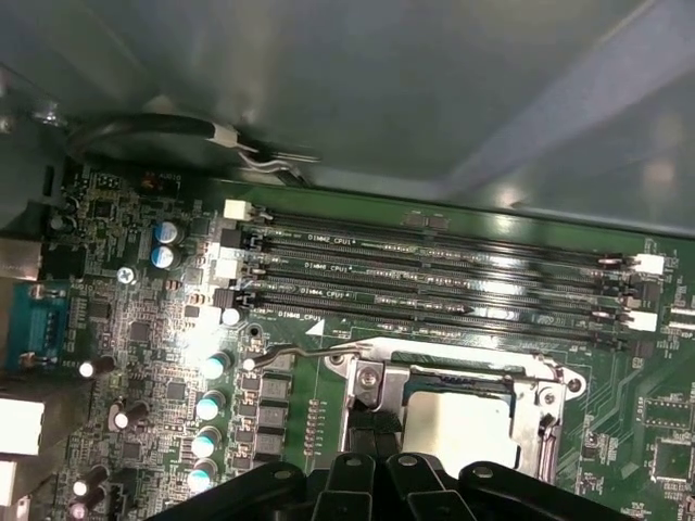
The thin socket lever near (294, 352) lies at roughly sixteen centimetres from the camera.
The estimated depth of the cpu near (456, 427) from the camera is sixteen centimetres.
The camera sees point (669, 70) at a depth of six centimetres.
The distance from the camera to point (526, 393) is sixteen centimetres.
